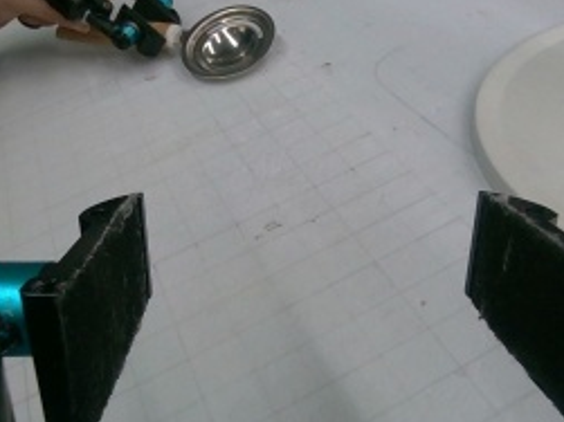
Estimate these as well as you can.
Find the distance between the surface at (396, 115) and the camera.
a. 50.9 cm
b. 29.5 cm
b
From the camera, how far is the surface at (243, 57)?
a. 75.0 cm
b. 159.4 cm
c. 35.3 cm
c
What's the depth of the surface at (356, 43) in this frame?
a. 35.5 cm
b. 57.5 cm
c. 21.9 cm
a
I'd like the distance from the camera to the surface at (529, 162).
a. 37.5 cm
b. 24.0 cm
b
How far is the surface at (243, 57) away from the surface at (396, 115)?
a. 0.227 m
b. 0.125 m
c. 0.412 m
b
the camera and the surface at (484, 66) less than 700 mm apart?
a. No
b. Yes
b
